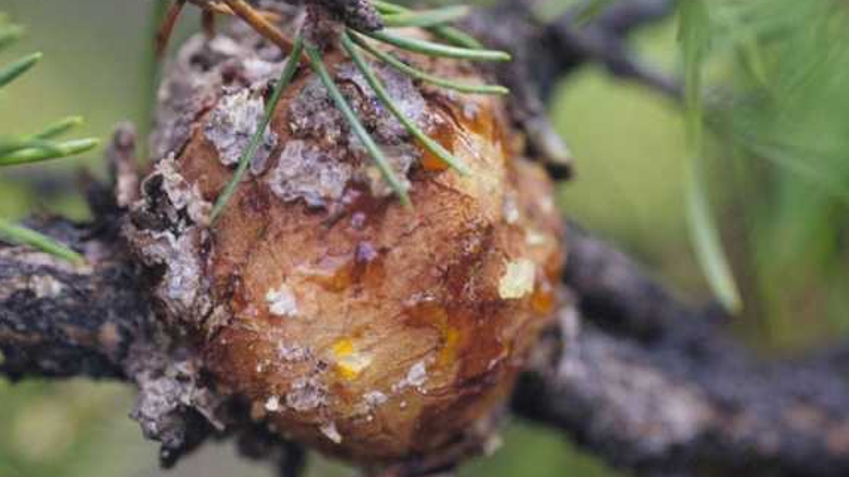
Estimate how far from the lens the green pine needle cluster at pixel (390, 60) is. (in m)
approximately 0.22 metres
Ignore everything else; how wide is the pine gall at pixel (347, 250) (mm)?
approximately 63 millimetres
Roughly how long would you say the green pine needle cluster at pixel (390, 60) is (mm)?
approximately 41 millimetres
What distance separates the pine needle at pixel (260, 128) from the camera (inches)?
approximately 9 inches
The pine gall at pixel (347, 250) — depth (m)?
approximately 0.23 metres
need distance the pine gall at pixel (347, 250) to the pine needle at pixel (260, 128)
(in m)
approximately 0.02 metres
